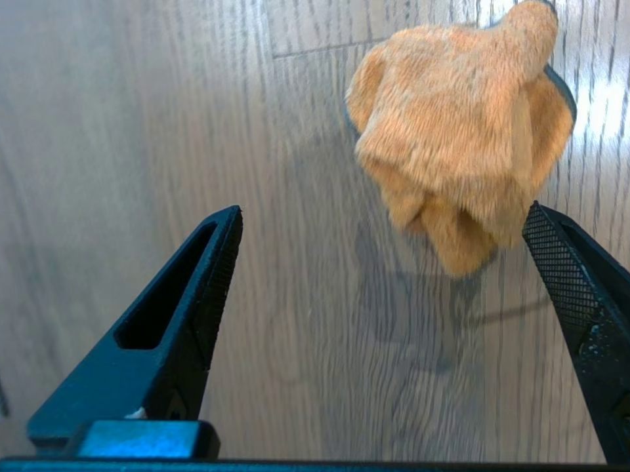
Q: 10 centimetres: is the surface at x=457, y=151 farther than that from the camera?
A: Yep
Q: How far does the camera sit from the surface at x=559, y=450? Answer in centimeters. Write numbers in words.
A: Twenty-seven centimetres
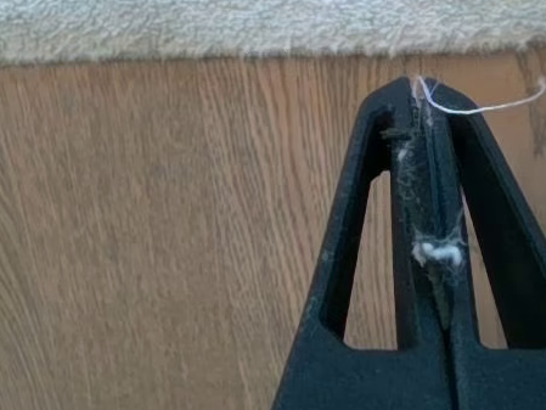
Q: 110 centimetres: is the surface at x=61, y=50 farther than that from the camera?
A: Nope
Q: How far does the camera sit from the surface at x=12, y=343? Answer in centimeters. Write numbers in words.
A: Fifty-seven centimetres
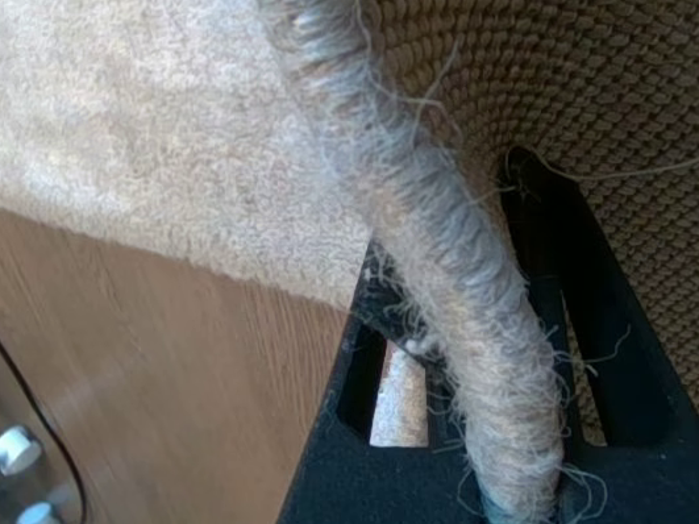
Q: 20 centimetres: is the surface at x=224, y=231 farther than that from the camera?
A: Yep
Q: How far does the camera sit from the surface at x=546, y=117? Answer in centimeters. Write numbers in words.
A: Fifteen centimetres
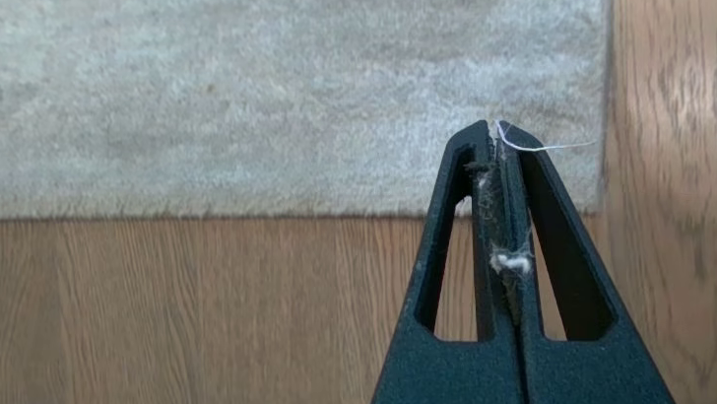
Q: 30 centimetres: is the surface at x=619, y=245 farther than that from the camera?
A: Yep
Q: How far does the camera sit from the surface at x=631, y=125? Answer in centimeters. Write numbers in words.
A: Fifty-three centimetres
